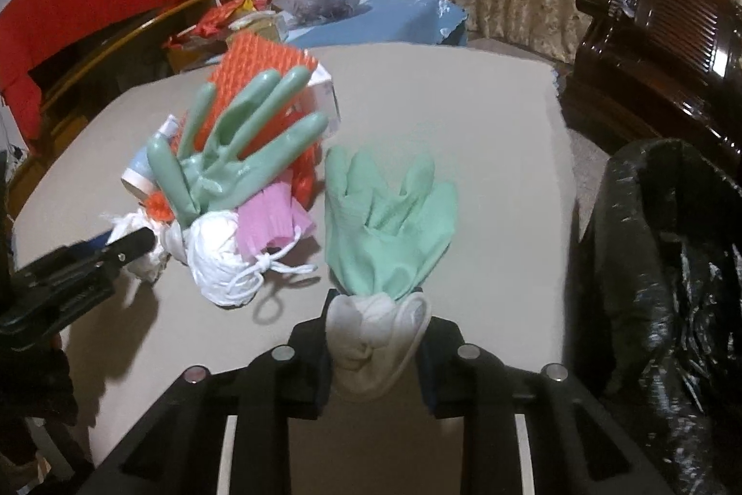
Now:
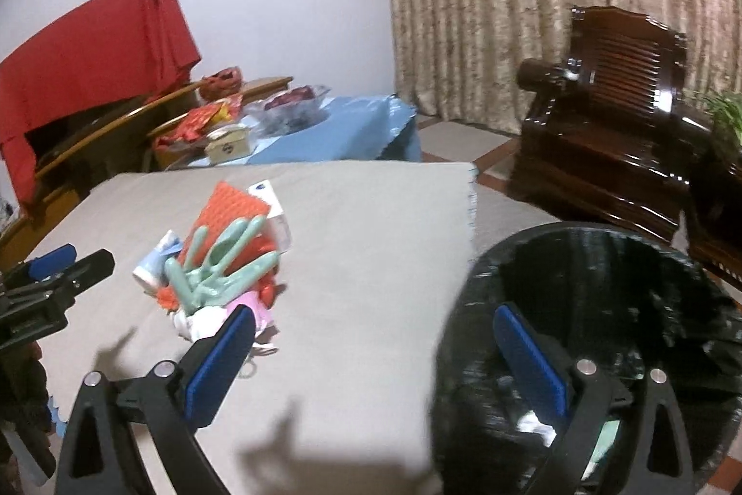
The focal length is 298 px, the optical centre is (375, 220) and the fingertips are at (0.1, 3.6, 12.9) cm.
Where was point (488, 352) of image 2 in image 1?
[658, 273]
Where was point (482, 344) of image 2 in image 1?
[648, 265]
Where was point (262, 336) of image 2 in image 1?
[292, 254]
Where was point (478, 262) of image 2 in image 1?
[610, 162]
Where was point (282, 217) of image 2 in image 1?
[329, 85]
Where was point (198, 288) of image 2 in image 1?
[198, 182]
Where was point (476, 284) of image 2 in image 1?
[621, 191]
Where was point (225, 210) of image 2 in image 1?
[246, 67]
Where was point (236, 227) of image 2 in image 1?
[260, 83]
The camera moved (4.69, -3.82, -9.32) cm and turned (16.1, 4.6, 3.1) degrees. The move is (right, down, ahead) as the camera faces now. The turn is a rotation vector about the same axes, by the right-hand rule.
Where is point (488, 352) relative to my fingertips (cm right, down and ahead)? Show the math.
In image 1: (658, 273)
Lens distortion: too large to triangulate
Estimated depth: about 17.5 cm
Right of the camera: about 7.6 cm
Down from the camera: about 8.8 cm
Offset = (right, down, depth) - fingertips = (7.6, 8.8, 17.5) - (0.1, 3.6, 12.9) = (7.5, 5.2, 4.6) cm
Would closing now pinch that exact spot? no
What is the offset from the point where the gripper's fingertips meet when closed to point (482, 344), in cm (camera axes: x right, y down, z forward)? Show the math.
In image 1: (648, 265)
Lens distortion: too large to triangulate
Estimated depth: about 18.0 cm
Right of the camera: about 7.3 cm
Down from the camera: about 8.4 cm
Offset = (right, down, depth) - fingertips = (7.3, 8.4, 18.0) - (0.1, 3.6, 12.9) = (7.2, 4.8, 5.1) cm
Would closing now pinch that exact spot? no
